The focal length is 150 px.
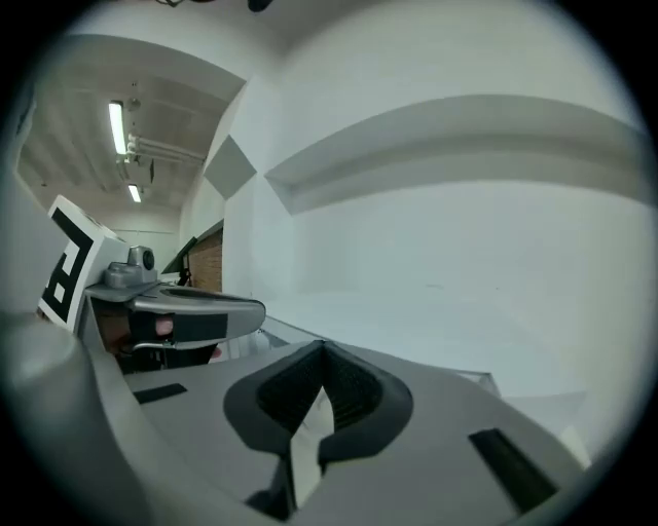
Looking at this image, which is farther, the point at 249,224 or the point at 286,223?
the point at 286,223

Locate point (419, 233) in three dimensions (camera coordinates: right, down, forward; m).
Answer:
(0.253, -0.084, 0.393)

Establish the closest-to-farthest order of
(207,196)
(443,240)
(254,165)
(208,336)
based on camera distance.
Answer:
(208,336), (443,240), (254,165), (207,196)

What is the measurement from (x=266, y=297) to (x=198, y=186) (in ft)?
8.014

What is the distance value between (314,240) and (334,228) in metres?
0.105

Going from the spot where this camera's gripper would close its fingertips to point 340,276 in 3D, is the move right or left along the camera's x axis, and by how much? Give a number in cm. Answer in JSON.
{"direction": "right", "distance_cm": 4.8}

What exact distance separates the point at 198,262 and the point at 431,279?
107.83 inches

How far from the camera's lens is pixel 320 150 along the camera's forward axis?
0.448 metres

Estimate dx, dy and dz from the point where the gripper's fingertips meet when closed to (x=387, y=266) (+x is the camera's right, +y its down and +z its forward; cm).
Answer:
(18.0, -4.5, 34.1)

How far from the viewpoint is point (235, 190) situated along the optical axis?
26.99 inches

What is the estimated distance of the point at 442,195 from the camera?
1.154 feet

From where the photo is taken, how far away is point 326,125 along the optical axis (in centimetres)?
38.2

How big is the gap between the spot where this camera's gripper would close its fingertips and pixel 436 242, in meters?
0.408

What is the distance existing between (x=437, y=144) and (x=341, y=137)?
0.958ft

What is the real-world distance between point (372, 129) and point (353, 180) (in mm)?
187

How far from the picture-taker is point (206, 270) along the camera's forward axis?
1.683 meters

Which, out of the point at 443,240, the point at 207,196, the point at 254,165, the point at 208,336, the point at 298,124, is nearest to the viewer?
the point at 208,336

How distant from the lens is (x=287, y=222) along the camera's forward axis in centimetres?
68.3

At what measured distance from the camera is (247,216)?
58.9 centimetres

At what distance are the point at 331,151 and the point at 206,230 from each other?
4.686ft

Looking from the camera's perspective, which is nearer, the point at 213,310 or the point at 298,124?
the point at 213,310

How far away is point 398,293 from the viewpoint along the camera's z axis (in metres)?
0.425

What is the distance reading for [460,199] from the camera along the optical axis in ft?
1.064

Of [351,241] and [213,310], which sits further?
[351,241]

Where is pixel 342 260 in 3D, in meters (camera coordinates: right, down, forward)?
(0.048, -0.012, 0.537)

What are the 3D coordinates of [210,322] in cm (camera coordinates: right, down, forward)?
(-9.0, 4.4, 9.7)
